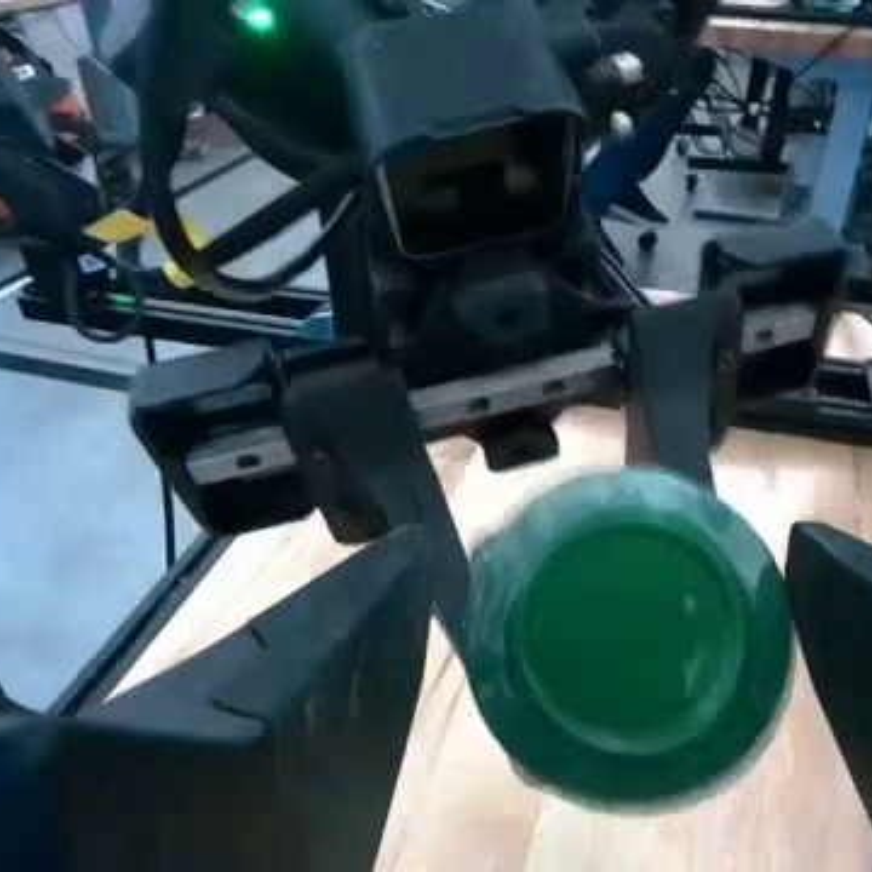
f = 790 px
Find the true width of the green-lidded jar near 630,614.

4.0 cm

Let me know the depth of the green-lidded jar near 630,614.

9.6 cm

